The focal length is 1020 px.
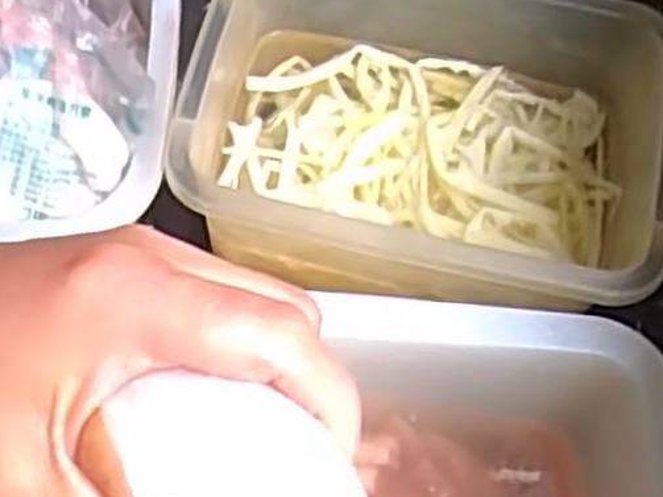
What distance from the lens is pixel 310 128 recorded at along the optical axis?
60.0cm

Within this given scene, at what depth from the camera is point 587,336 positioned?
1.569ft

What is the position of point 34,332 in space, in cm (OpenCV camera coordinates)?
(-6.9, 2.0, 23.6)

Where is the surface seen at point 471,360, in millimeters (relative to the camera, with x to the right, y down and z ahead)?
(66, 53, 488)

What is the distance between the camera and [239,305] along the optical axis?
24.1 centimetres

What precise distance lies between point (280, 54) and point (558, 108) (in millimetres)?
170

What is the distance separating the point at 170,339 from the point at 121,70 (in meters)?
0.337

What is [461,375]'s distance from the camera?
0.498 meters

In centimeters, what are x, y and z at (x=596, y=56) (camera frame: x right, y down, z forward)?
(14.1, -10.3, 55.1)

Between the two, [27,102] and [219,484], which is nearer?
[219,484]

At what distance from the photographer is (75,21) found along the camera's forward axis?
21.53 inches

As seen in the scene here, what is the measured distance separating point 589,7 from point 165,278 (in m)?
0.372

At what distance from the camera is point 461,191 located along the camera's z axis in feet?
1.900

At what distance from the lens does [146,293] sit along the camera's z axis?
0.237 metres

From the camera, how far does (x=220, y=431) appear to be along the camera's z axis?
24.0 centimetres

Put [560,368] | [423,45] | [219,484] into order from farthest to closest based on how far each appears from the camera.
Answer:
[423,45], [560,368], [219,484]

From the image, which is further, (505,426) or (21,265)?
(505,426)

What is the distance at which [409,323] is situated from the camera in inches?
18.74

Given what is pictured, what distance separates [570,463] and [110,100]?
0.305 metres

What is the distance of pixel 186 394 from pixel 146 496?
2.5 centimetres

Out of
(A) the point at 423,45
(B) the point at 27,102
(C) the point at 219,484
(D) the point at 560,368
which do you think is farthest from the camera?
(A) the point at 423,45

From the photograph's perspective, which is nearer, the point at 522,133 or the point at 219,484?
the point at 219,484

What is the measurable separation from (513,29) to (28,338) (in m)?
0.396
